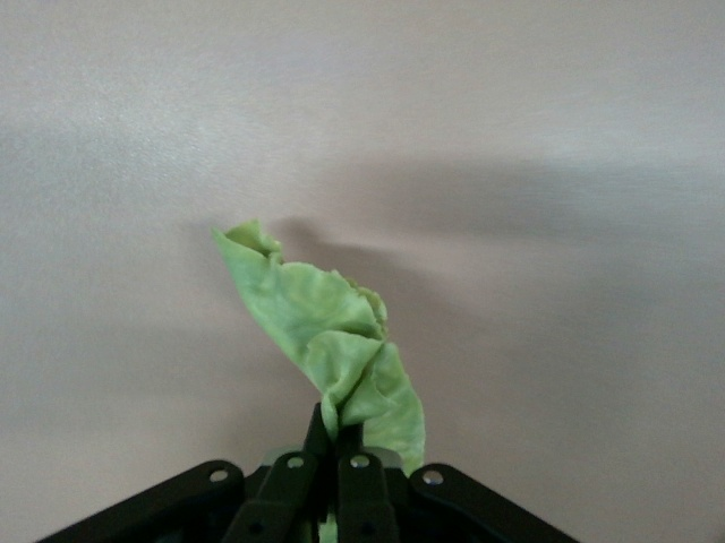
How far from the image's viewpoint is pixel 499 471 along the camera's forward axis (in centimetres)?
22.5

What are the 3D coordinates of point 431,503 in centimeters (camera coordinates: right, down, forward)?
(1.5, 5.4, 10.4)

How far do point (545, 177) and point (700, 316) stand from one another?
4.03 inches

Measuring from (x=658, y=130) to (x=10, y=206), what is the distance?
281 mm

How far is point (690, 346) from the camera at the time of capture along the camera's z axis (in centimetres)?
20.9

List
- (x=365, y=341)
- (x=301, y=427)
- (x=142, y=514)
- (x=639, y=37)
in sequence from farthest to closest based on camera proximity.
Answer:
(x=301, y=427)
(x=639, y=37)
(x=365, y=341)
(x=142, y=514)

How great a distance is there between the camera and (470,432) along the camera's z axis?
0.219 metres

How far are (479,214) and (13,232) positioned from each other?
0.676 feet

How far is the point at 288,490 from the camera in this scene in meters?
0.103

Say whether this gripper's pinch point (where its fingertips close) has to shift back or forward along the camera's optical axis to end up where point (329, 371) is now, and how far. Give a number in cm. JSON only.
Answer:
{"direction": "back", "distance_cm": 2.6}

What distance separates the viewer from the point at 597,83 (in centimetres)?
18.0

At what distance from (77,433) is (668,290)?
11.56 inches

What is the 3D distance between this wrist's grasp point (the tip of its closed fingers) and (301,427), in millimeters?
58

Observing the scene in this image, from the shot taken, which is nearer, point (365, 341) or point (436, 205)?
point (365, 341)

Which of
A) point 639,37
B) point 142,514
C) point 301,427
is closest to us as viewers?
point 142,514

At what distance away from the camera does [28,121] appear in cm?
18.1

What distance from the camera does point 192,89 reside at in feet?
0.587

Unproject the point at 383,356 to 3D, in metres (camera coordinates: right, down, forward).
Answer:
(0.006, 0.026, 0.141)

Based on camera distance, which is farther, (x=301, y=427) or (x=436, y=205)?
(x=301, y=427)

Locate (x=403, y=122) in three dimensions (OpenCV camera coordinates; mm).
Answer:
(16, -64, 183)

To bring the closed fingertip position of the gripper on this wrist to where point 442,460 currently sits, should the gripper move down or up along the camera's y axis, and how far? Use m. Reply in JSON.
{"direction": "down", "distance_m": 0.032}

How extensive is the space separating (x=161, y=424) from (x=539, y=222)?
8.04 inches

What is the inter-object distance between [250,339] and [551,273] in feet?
0.465

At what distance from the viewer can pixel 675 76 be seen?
0.588 ft

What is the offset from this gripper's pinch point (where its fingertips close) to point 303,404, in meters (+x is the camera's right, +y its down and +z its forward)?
(-0.020, 0.000, 0.049)

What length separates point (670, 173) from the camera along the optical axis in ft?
0.620

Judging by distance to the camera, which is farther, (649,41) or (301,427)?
(301,427)
